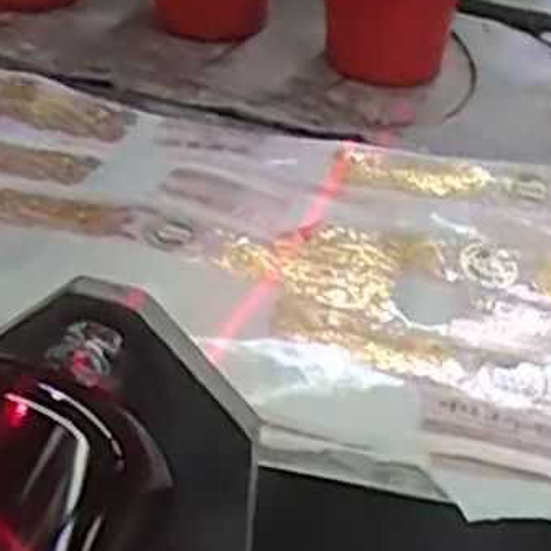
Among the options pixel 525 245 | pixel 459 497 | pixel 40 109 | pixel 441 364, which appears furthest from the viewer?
pixel 40 109

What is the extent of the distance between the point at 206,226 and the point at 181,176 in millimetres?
34

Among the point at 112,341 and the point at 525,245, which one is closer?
the point at 112,341

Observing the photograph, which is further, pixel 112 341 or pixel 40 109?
pixel 40 109

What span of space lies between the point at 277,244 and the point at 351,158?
7.3 centimetres

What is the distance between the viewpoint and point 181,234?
1.407 feet

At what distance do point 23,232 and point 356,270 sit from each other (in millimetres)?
140

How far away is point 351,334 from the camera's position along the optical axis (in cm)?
40.2

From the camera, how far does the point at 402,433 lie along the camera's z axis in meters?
0.354

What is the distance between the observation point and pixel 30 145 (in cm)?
49.1

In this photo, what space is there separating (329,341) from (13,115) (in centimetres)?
20.9

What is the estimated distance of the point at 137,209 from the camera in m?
0.438

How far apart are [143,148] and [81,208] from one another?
2.17 inches

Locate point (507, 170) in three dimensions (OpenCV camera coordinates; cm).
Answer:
(11.1, -5.1, 48.1)

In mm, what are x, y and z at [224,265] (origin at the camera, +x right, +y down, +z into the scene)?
(-21, -4, 417)

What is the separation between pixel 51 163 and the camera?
18.98 inches

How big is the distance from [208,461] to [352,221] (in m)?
0.172

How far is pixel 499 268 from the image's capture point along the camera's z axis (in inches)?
17.37

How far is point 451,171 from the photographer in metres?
0.484

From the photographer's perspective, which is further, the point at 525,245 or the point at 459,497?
the point at 525,245

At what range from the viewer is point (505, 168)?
1.581 feet

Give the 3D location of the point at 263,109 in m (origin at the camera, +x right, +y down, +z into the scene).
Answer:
(-0.006, -0.091, 0.550)

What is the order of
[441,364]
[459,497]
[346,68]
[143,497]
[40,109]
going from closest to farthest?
[143,497] < [459,497] < [441,364] < [40,109] < [346,68]
